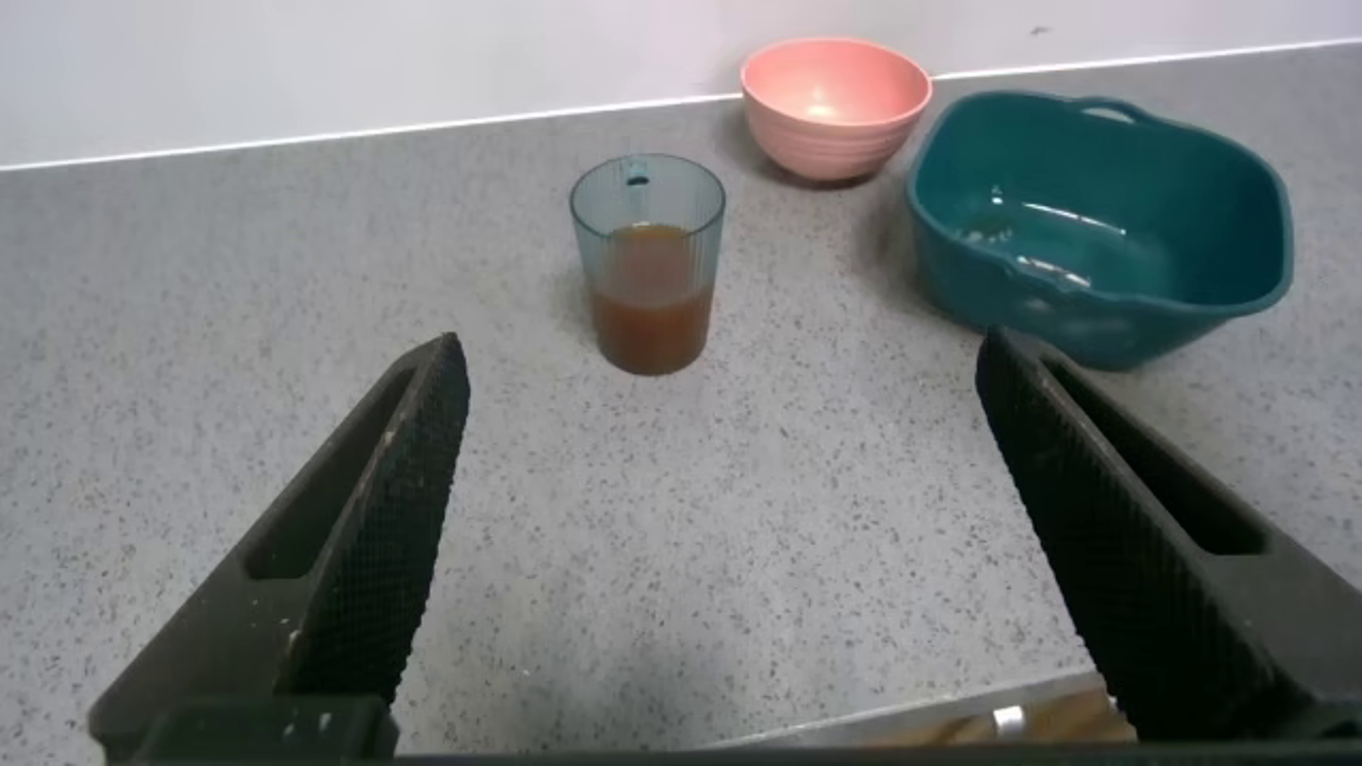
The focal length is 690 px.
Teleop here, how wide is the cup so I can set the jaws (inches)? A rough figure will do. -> roughly 3 inches
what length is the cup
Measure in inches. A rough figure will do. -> roughly 5 inches
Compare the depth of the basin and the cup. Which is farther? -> the basin
